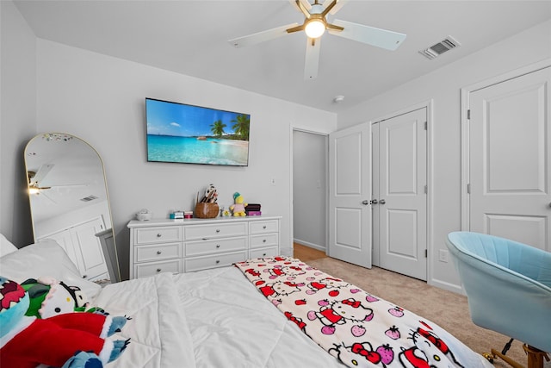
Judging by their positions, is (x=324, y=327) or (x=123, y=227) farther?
(x=123, y=227)

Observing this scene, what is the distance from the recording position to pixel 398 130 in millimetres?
3123

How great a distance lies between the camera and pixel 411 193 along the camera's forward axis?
297 centimetres

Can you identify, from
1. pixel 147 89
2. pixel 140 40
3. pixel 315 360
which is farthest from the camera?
pixel 147 89

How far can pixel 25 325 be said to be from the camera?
60cm

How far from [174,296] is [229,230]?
1.52 meters

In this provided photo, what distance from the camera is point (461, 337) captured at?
1.72 metres

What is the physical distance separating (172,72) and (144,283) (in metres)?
2.46

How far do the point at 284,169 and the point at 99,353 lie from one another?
10.0 ft

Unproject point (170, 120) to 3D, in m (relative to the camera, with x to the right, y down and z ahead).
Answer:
(-1.20, -0.73, 2.65)

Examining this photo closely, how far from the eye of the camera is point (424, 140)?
283 centimetres

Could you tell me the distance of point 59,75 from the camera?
2.27 metres

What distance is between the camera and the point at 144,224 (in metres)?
2.20

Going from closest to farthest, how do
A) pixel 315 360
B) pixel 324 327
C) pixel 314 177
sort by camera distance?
pixel 315 360
pixel 324 327
pixel 314 177

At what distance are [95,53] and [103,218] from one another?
171 centimetres

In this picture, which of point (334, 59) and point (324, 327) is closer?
point (324, 327)

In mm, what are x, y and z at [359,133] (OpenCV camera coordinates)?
(1271, -769, 3490)

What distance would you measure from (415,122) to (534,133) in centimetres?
107

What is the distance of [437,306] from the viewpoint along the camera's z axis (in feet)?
7.21

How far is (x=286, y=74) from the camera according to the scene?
111 inches

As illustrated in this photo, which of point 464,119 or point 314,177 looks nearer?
point 464,119

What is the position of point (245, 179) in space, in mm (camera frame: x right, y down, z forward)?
(-418, -61, 3244)

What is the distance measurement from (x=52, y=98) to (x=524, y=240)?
4610mm
